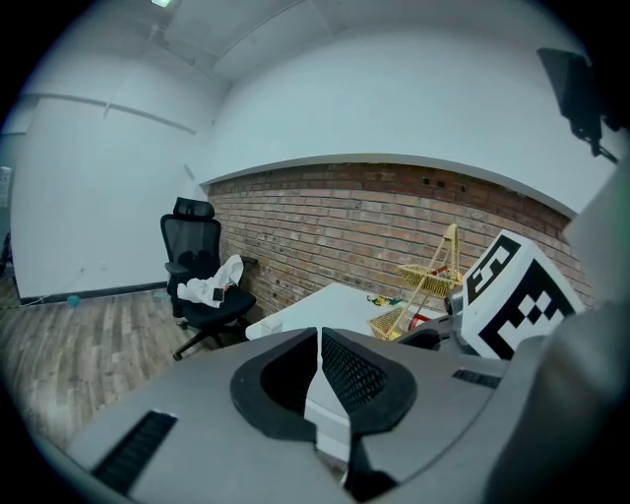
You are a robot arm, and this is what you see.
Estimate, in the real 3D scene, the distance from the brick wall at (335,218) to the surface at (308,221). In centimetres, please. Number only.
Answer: 17.4
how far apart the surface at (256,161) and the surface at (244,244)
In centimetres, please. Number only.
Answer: 67.2
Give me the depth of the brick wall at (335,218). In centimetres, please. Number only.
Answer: 82.1
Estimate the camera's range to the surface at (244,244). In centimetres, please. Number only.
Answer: 120.4
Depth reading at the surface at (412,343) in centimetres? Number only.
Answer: 14.0
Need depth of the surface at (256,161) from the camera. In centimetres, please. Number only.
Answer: 92.3
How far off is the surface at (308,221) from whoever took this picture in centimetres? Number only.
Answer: 90.1
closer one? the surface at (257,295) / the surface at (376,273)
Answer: surface at (376,273)
